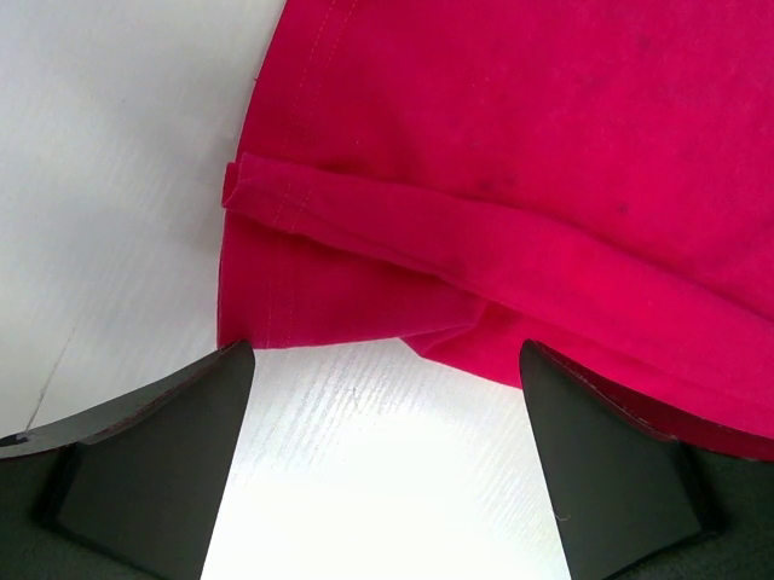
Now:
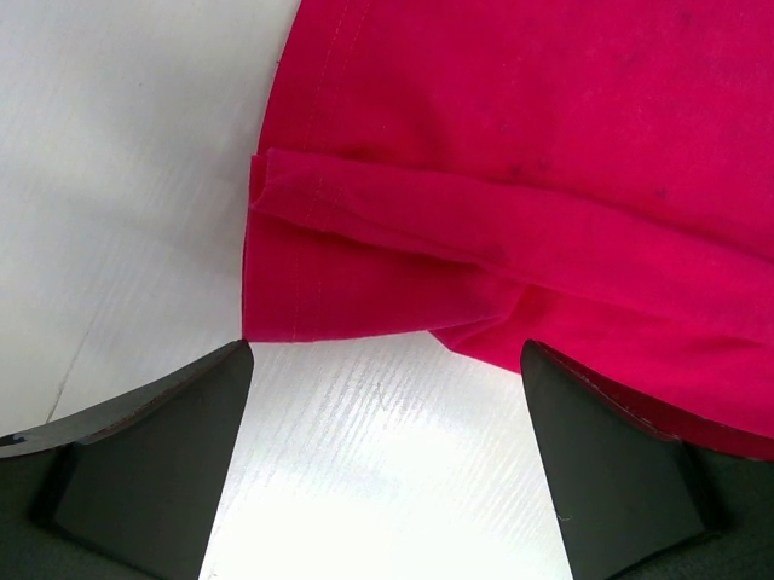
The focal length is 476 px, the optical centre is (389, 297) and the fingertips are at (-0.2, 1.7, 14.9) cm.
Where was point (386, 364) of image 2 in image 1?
[361, 370]
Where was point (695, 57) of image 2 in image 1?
[655, 80]
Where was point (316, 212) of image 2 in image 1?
[284, 214]
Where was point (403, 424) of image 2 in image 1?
[378, 427]
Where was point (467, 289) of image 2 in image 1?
[432, 299]
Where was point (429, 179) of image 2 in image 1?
[401, 192]
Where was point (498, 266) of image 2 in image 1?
[458, 279]
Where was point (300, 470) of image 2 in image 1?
[278, 472]
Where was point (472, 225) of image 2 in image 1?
[441, 238]
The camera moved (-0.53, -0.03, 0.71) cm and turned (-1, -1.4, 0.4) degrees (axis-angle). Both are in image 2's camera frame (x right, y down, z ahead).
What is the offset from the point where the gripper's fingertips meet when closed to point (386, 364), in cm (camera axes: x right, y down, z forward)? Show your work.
Match in image 1: (361, 370)
Lens distortion: small
With the camera's turn undone = (361, 370) rotated by (1, 1.4, -0.4) degrees = (373, 362)
Shift in x = 373 - 386 = -13 px
Pixels from centre = 373 - 389 = -16 px
Depth = (focal length * move right - pixels from centre * move ahead) / shift = (476 * (-0.53) - (-16) * 0.71) / (-13) = (-252.28 - (-11.36)) / (-13) = -240.92 / (-13) = 18.5 cm
Right of the camera = (x - centre x) * depth / focal length = (386 - 389) * 18.5 / 476 = -0.1 cm
Down from the camera = (y - centre y) * depth / focal length = (364 - 297) * 18.5 / 476 = 2.6 cm
From the fingertips = (right, down, depth) - fingertips = (-0.1, 2.6, 18.5) - (-0.2, 1.7, 14.9) = (0.1, 0.9, 3.6) cm
Between the fingers? no
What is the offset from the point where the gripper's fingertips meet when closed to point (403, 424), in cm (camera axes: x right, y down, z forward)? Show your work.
Match in image 1: (378, 427)
Lens distortion: small, but the parallax is too slight for a reliable depth
Depth ~ 19.1 cm
Right of the camera = (x - centre x) * depth / focal length = (403 - 389) * 19.1 / 476 = 0.6 cm
Down from the camera = (y - centre y) * depth / focal length = (424 - 297) * 19.1 / 476 = 5.1 cm
From the fingertips = (right, down, depth) - fingertips = (0.6, 5.1, 19.1) - (-0.2, 1.7, 14.9) = (0.8, 3.4, 4.2) cm
Between the fingers? no
